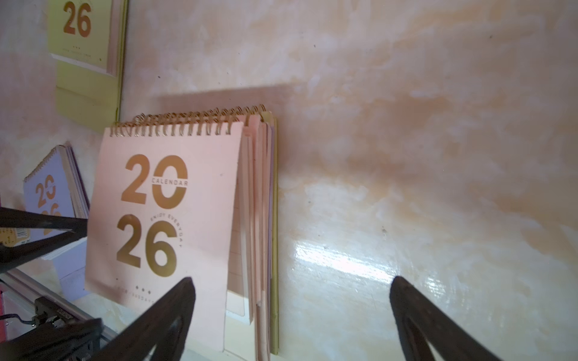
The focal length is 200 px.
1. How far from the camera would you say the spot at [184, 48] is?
21.5 centimeters
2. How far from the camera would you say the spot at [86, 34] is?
25.6 centimeters
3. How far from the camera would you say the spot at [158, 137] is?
15.6 centimeters
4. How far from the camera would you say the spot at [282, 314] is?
19.3 centimeters
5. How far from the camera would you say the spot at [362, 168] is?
15.6 centimeters
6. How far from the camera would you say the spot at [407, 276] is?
15.0 centimeters
